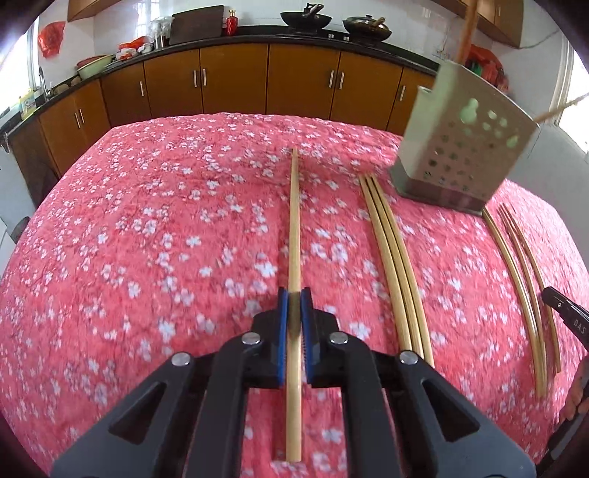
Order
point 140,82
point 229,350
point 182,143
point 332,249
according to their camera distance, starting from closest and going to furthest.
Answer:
point 229,350, point 332,249, point 182,143, point 140,82

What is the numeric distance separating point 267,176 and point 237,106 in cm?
118.5

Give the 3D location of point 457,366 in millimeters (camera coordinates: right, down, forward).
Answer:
(107, 83, 102)

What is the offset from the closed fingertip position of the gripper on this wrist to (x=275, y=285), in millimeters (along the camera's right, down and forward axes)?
(-11, -8, 2)

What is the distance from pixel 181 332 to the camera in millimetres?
107

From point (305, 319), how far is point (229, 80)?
1.31 m

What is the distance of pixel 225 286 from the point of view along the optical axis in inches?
5.07

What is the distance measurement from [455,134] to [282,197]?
0.533 ft

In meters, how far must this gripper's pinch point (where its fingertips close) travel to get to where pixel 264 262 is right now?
0.03

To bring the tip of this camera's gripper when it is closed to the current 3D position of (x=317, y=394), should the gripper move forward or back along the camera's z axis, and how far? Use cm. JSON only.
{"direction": "back", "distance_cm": 3.6}

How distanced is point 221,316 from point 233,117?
0.916ft

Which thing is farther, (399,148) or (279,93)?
(279,93)

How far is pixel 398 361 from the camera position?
6.4 centimetres

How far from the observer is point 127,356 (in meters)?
0.09

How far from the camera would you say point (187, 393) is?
0.173 ft

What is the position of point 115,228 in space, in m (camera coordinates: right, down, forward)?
(-0.149, -0.010, 0.146)

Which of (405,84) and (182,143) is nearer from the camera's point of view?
(182,143)

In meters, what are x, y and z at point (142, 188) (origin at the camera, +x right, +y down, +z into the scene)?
(-0.145, -0.050, 0.178)

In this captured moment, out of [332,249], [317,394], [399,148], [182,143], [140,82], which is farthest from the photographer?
[140,82]

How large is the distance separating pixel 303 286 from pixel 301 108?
49.88 inches

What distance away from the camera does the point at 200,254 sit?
141 millimetres

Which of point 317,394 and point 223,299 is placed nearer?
point 317,394

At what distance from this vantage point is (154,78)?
0.87m

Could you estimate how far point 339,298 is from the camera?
5.17 inches

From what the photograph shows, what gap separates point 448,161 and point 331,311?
6.69 inches

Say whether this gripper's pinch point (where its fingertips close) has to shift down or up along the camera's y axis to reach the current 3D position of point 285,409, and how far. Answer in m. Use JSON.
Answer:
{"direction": "down", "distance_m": 0.049}

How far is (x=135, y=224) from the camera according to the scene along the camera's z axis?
0.15 m
